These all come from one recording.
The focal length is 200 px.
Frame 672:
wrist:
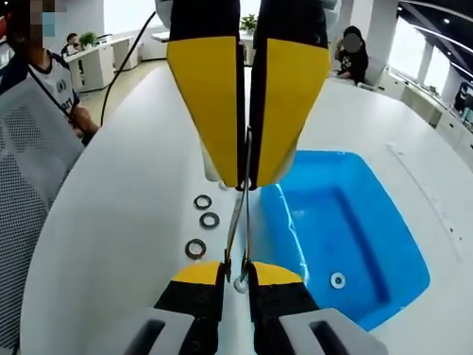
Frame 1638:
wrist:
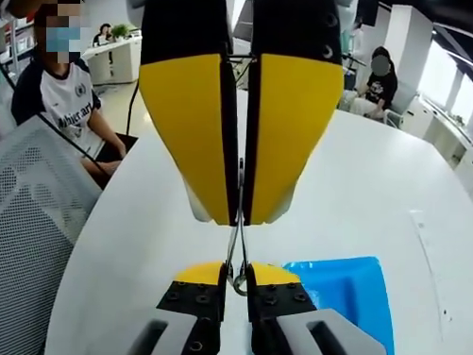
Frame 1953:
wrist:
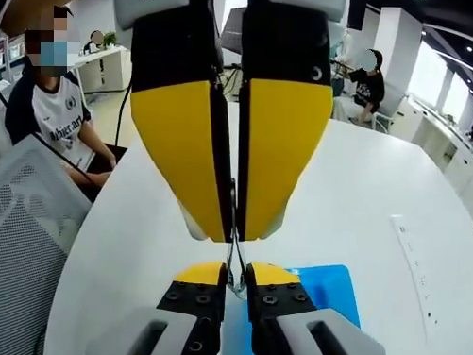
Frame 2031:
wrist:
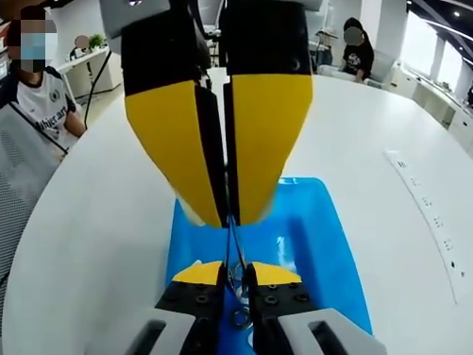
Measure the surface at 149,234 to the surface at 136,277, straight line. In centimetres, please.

4.7

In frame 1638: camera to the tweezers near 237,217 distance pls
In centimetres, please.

6.3

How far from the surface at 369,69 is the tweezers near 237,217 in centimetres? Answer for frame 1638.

241.4

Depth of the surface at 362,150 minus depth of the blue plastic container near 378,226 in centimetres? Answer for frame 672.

14.7

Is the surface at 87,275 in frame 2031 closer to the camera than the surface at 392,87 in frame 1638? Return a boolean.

true

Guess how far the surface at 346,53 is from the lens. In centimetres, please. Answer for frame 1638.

126.1

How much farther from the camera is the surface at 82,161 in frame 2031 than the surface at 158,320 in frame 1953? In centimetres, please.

20.2

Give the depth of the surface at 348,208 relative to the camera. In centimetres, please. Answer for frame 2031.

20.6

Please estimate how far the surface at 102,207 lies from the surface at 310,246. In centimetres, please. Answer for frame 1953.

33.8

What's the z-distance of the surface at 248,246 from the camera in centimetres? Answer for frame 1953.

26.6

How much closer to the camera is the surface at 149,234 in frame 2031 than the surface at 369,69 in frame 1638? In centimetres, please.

141.3

